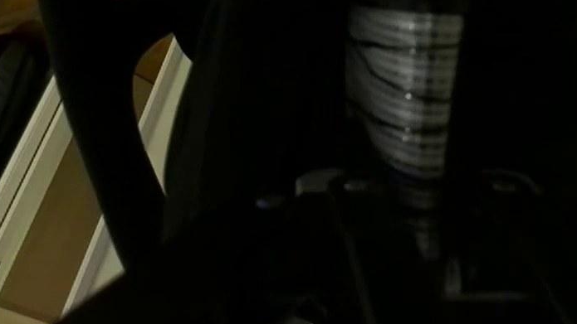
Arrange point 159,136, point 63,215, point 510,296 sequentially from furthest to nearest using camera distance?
point 63,215
point 159,136
point 510,296

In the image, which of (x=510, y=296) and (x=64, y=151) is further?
(x=64, y=151)

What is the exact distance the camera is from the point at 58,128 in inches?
80.92

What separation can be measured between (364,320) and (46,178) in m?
2.062

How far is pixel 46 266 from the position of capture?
79.05 inches

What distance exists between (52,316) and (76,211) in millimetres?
341

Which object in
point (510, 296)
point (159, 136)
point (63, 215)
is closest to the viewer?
point (510, 296)

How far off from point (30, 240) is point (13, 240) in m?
0.099

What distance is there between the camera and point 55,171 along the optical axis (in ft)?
6.715

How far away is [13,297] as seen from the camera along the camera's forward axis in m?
1.955

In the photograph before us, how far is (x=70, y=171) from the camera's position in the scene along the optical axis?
208.6cm

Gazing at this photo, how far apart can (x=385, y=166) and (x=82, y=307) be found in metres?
0.082

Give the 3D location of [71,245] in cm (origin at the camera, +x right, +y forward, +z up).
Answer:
(-72.2, 205.6, -27.6)

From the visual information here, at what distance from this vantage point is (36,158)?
1.988m

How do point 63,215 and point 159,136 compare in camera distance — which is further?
point 63,215

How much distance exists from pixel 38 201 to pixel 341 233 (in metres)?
2.018

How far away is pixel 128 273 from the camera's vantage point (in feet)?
0.328

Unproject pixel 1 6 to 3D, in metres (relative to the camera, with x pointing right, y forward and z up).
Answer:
(-1.066, 2.218, 0.580)

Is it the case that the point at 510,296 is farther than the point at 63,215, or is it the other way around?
the point at 63,215

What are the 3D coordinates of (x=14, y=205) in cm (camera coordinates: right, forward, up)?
(-85.2, 190.8, -13.4)

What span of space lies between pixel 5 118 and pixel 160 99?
1.466 m

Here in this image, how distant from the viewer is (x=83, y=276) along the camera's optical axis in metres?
0.803

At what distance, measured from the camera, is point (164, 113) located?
90.7 cm
